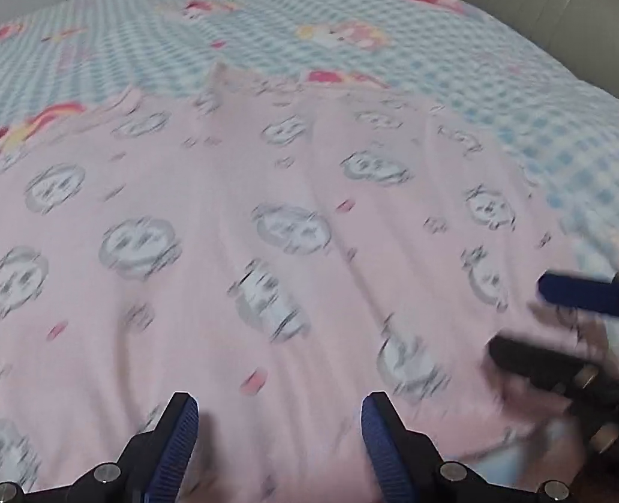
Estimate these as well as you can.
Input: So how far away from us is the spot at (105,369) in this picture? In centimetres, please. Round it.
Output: 13 centimeters
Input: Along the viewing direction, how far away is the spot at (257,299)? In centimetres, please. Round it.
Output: 16 centimeters
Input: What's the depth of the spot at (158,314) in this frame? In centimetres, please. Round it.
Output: 15 centimeters
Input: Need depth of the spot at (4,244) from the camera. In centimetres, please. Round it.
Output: 17 centimeters
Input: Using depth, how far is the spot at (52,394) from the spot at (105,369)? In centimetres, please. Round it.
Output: 3 centimeters
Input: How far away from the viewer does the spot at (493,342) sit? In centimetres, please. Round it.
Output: 13 centimeters
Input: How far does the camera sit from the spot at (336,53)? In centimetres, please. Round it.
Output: 47 centimeters
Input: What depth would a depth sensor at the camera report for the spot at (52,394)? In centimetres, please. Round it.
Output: 12 centimeters
